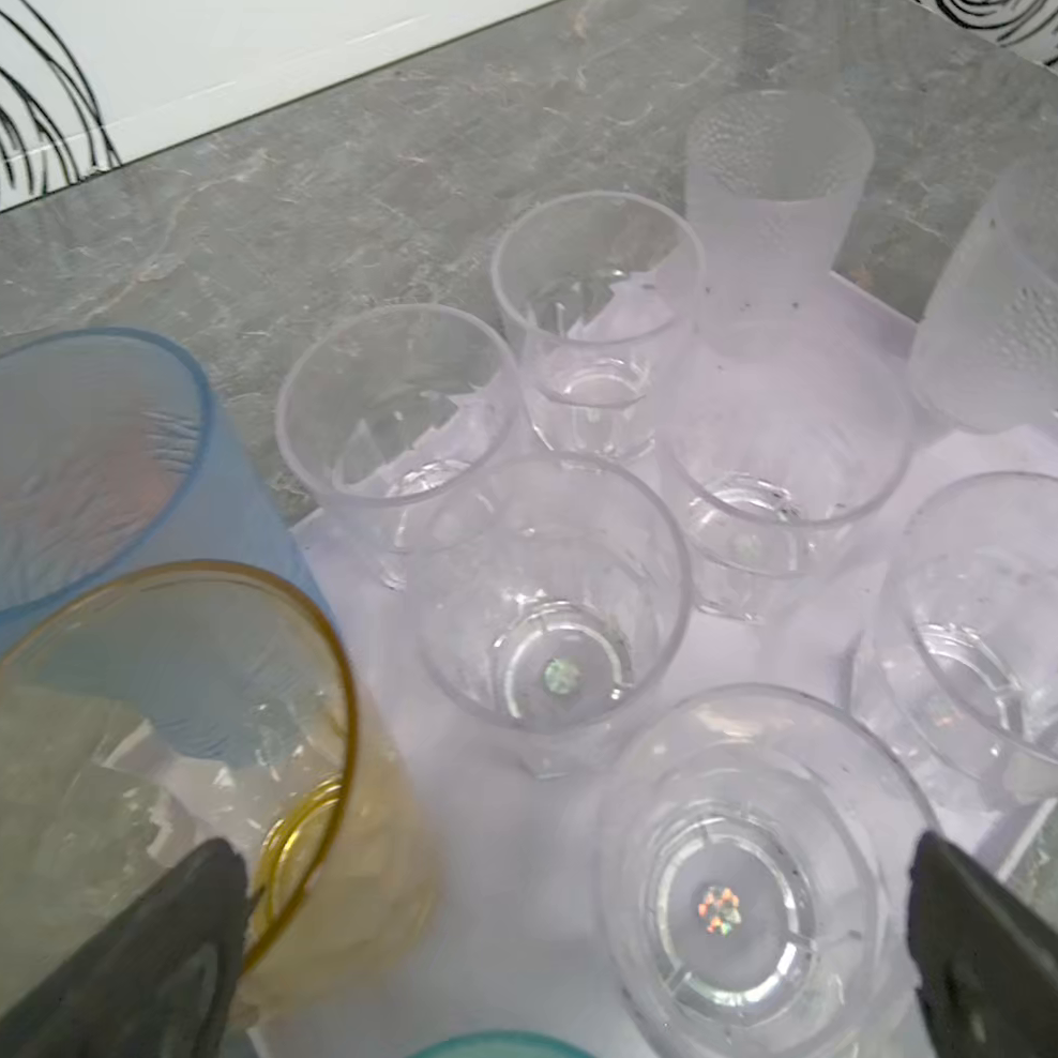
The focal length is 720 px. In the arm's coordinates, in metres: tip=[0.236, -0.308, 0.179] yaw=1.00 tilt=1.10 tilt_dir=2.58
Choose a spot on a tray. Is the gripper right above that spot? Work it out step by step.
Tray: at (511, 965)
Going straight down, the gripper lands at: (586, 963)
Offset right in the picture ≈ -0.025 m
Offset up in the picture ≈ 0.000 m
Picture right, in the arm's axes = (cos(yaw), sin(yaw)) = (cos(1.00), sin(1.00)) = (0.540, 0.841)
Picture up, in the arm's axes = (-sin(yaw), cos(yaw)) = (-0.841, 0.540)
Move = offset right · picture right + offset up · picture up = -0.025 · (0.540, 0.841) + 0.000 · (-0.841, 0.540) = (-0.014, -0.021) m
New position = tip + move = (0.236, -0.308) + (-0.014, -0.021) = (0.222, -0.329) m
Length of the move = √((-0.014)² + (-0.021)²) = 0.025 m
Lined up (within 0.02 m)? 0.025 ≥ 0.02, so no
